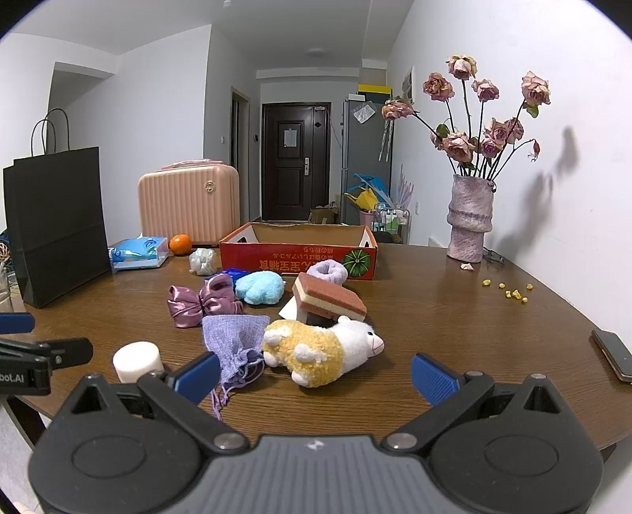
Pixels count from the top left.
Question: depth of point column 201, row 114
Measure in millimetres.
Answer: 2500 millimetres

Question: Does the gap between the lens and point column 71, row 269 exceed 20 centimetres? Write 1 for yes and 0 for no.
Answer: 1

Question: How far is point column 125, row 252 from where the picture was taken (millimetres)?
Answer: 615 millimetres

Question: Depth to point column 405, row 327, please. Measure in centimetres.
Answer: 42.9 centimetres

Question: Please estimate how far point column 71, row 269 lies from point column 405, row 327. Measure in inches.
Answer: 28.3 inches

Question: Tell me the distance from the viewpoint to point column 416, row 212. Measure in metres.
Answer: 2.064 metres

